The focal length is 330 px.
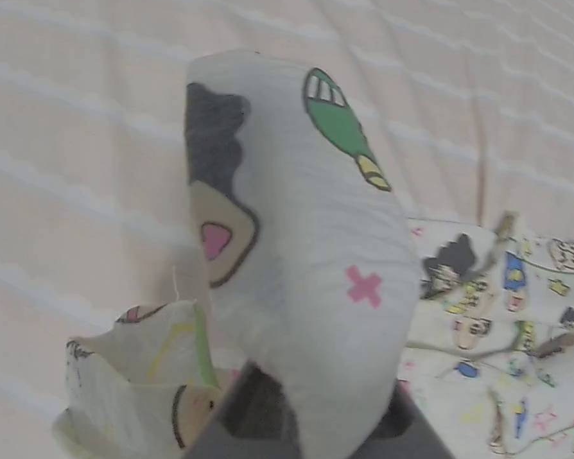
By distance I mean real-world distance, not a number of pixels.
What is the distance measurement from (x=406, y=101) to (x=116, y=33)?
0.302 meters

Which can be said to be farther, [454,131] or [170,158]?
[454,131]

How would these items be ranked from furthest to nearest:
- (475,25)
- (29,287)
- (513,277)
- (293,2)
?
1. (475,25)
2. (293,2)
3. (513,277)
4. (29,287)

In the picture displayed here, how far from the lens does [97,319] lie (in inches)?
9.08

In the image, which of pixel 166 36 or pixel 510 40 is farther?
pixel 510 40

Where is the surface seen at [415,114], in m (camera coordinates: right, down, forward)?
(0.130, -0.112, 0.305)

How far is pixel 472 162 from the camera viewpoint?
307mm

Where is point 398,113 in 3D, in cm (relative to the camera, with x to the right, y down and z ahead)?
(11.0, -11.1, 30.2)

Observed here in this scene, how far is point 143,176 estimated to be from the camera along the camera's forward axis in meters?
0.253

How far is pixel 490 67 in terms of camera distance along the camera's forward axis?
34.2cm

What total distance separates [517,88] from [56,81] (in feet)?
1.727

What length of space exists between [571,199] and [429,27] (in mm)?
282

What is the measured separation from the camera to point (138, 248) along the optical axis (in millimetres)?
244

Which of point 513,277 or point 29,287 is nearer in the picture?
point 29,287

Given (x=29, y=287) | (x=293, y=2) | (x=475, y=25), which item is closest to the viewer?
(x=29, y=287)

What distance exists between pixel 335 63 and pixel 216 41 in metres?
0.122

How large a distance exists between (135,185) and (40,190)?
0.081 meters

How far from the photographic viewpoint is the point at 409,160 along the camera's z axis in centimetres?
29.4

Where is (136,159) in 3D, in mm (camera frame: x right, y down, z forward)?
(-122, -52, 254)

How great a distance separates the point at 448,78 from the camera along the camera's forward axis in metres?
0.324

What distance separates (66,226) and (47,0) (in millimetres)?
255

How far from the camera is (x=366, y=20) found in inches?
12.54

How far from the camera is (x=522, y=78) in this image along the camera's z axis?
0.350 meters
